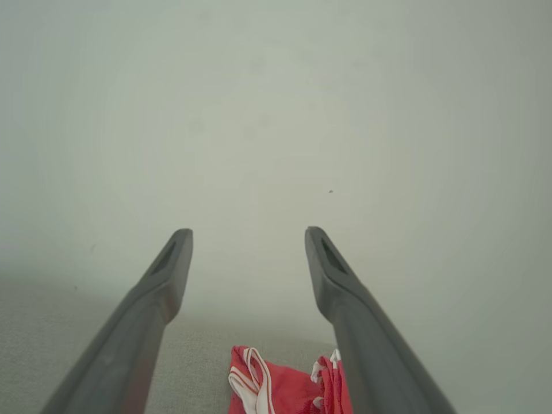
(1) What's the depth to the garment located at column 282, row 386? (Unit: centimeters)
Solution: 27.1 centimeters or so.
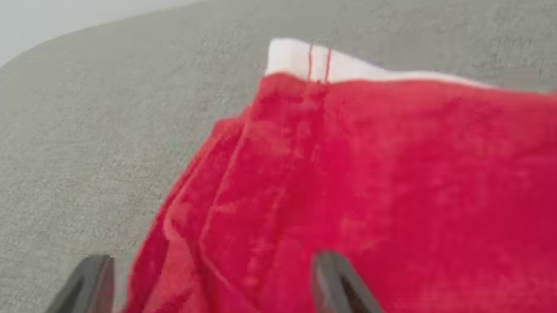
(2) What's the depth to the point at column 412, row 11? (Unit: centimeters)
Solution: 28.1 centimeters or so.
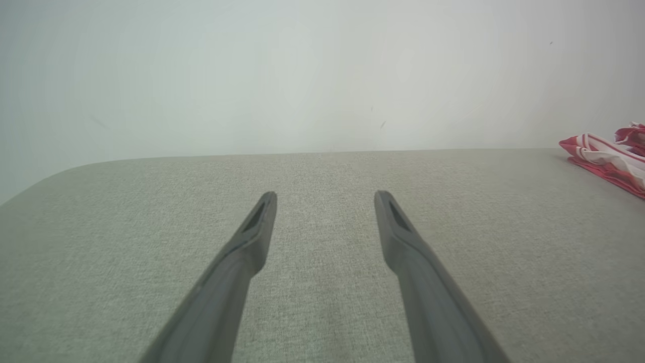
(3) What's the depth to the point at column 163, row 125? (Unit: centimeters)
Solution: 48.0 centimeters or so.
